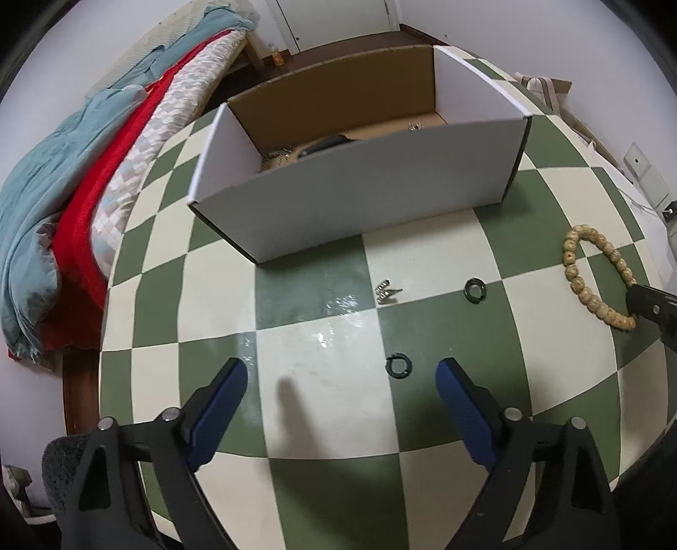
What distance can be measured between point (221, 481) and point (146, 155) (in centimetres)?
55.3

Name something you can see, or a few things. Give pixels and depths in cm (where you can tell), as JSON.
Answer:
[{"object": "black ring", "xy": [399, 365]}, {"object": "small silver earring", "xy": [386, 292], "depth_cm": 14.3}, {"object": "open white box", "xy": [360, 186], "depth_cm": 12.2}]

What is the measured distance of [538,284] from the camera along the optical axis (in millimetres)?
121

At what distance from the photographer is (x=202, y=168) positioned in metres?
0.12

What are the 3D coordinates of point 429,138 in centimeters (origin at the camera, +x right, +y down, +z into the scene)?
(3.9, -6.5, 9.6)

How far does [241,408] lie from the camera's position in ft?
0.46

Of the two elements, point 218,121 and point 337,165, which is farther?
point 218,121

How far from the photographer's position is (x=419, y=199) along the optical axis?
137 mm

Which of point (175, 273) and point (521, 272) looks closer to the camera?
point (521, 272)

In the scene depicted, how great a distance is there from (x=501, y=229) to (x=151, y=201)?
1.235 feet

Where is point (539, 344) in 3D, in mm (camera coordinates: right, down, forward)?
(110, 31, 110)

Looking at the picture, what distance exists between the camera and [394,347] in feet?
0.43

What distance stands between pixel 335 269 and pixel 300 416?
3.49 inches

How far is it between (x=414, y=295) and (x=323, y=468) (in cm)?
10.9

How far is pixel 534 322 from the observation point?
115mm

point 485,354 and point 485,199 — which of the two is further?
point 485,199

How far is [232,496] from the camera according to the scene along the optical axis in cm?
11.8

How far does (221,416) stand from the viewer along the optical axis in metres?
0.08
